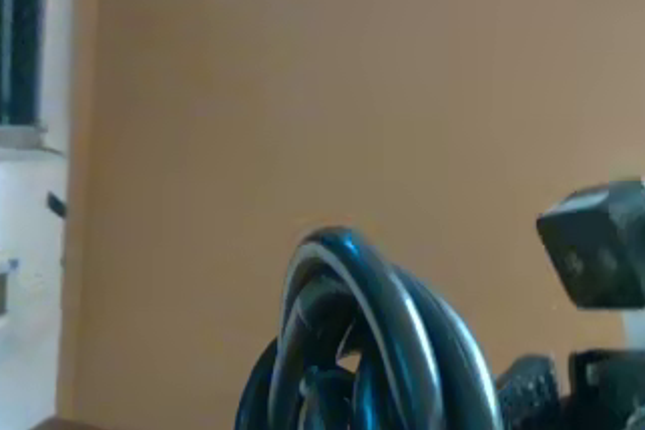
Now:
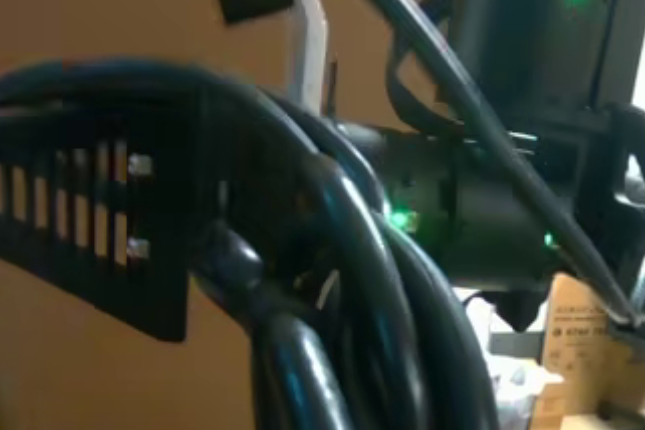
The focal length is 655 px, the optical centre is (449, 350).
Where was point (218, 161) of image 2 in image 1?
moved
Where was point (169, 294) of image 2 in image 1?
moved
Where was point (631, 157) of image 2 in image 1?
moved
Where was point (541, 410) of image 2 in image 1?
out of view
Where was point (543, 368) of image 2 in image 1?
out of view
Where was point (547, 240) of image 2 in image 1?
moved
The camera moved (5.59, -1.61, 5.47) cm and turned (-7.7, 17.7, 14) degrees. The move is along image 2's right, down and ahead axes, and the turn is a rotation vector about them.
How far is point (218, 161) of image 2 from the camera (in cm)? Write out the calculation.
Same point in image 1: it moved, so can't triangulate
Depth by eye ≈ 16.0 cm
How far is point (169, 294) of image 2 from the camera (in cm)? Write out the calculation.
Same point in image 1: it moved, so can't triangulate
Depth by eye ≈ 17.0 cm
